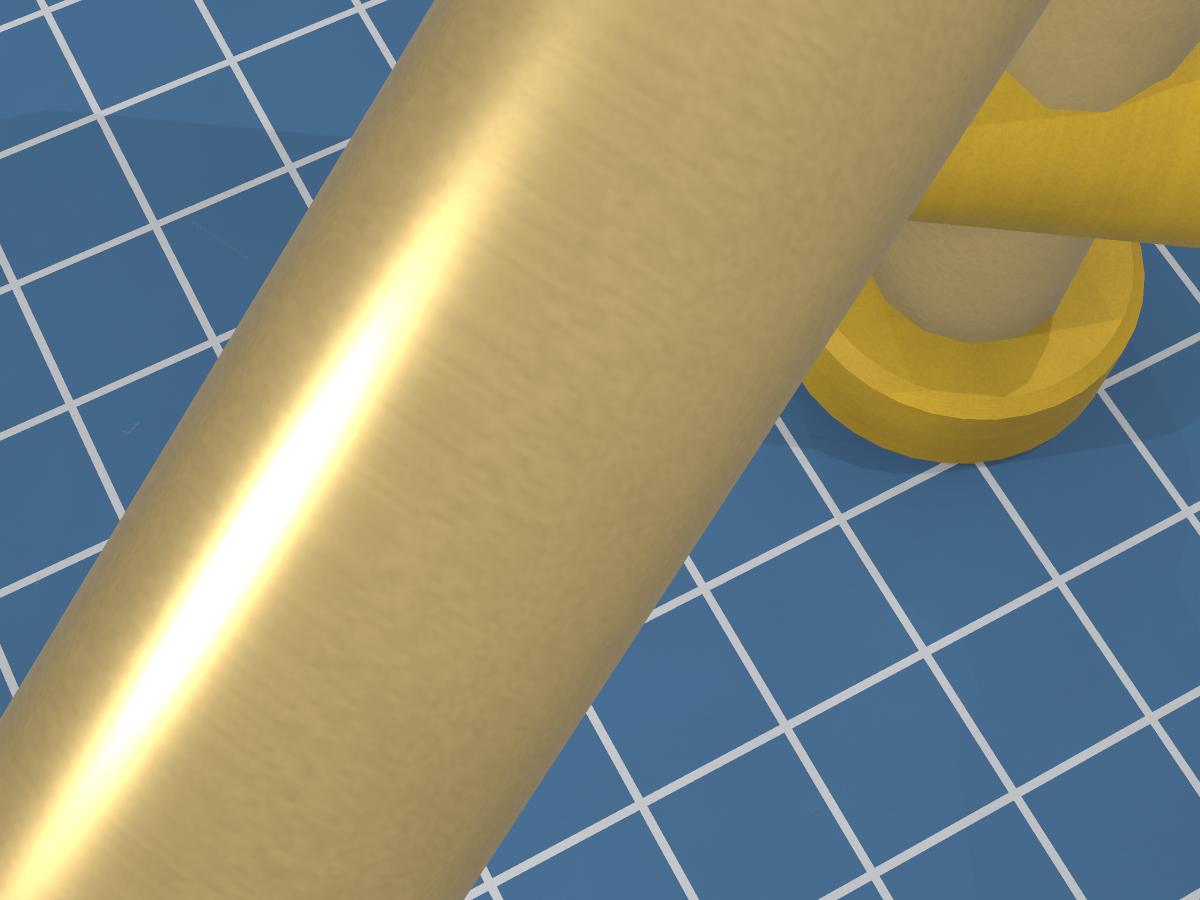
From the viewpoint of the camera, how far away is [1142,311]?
492mm

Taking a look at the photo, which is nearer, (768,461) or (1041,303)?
(1041,303)

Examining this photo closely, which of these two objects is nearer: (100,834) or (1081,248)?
(100,834)

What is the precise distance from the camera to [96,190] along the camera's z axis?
0.50 meters

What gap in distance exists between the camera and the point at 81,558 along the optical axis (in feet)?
1.49

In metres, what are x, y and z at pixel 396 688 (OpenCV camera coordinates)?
(-0.019, 0.023, 0.172)

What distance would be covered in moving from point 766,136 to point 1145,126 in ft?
0.71

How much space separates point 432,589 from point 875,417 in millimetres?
301

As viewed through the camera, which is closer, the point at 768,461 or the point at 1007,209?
the point at 1007,209

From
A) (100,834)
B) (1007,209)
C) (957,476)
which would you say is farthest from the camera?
(957,476)

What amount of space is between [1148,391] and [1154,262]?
0.132ft

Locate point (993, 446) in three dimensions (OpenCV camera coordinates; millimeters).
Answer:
(100, -1, 459)

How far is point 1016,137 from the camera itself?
1.183 feet

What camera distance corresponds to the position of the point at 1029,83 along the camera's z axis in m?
0.35

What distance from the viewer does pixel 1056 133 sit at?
1.180 feet

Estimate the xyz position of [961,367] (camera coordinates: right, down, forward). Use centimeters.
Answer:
(8.9, -2.0, 44.4)

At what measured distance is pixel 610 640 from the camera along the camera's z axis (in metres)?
0.18

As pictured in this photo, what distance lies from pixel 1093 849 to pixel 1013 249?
146 millimetres

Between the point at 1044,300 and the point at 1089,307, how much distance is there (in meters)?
0.02

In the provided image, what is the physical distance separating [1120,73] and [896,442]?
139 mm

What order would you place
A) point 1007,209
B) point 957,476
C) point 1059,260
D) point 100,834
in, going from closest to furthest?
1. point 100,834
2. point 1007,209
3. point 1059,260
4. point 957,476

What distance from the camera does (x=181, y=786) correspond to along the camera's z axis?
0.568 ft

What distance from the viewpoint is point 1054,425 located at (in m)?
0.46
